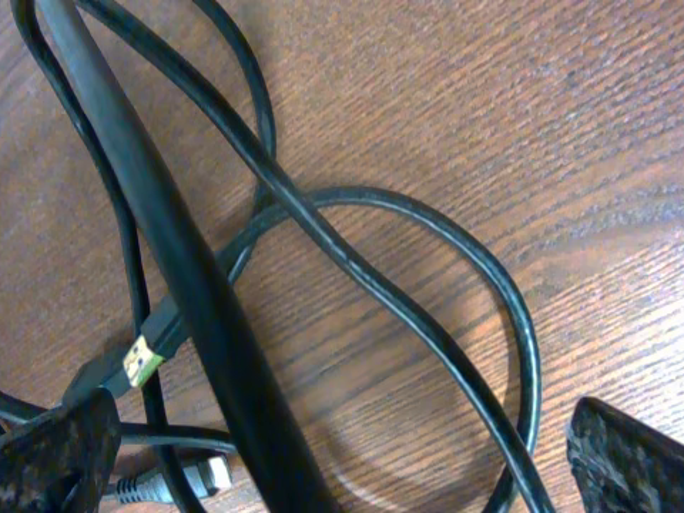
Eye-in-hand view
What distance separates pixel column 429, row 436 from the camera? Use inches. Reply in plain English. Pixel column 429, row 436 sits 5.6 inches from the camera.
Need depth of pixel column 432, row 334 from the camera. Use inches. Reply in plain English. Relative to the camera, pixel column 432, row 334 sits at a depth of 5.4 inches.
Say the depth of pixel column 670, row 235. Use inches. Reply in plain English. The z-distance from the camera to pixel column 670, row 235 is 4.7 inches.
Estimate the camera's range to pixel column 415, row 242. Use inches. Reply in plain English. The distance from the camera to pixel column 415, row 242 comes out to 5.6 inches.
Distance from pixel column 579, row 337 to pixel column 429, row 436? Use inches. Reply in plain English. As the crow flies, pixel column 429, row 436 to pixel column 579, row 337 is 2.1 inches.
Pixel column 606, row 111 is how far from the camera? Use inches. Reply in plain English. Pixel column 606, row 111 lies at roughly 4.9 inches from the camera.
How far away does pixel column 422, row 332 sit from the point where this was shot? Use inches. Reply in plain English. Pixel column 422, row 332 sits 5.4 inches from the camera.
